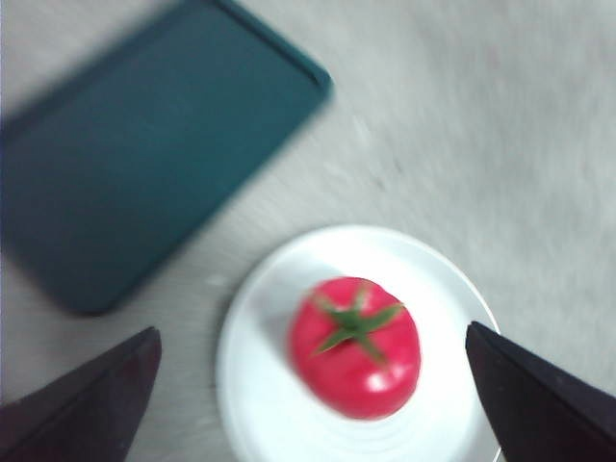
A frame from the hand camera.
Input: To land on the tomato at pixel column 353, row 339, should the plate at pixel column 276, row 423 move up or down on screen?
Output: up
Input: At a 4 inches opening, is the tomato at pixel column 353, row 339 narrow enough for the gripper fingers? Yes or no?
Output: yes
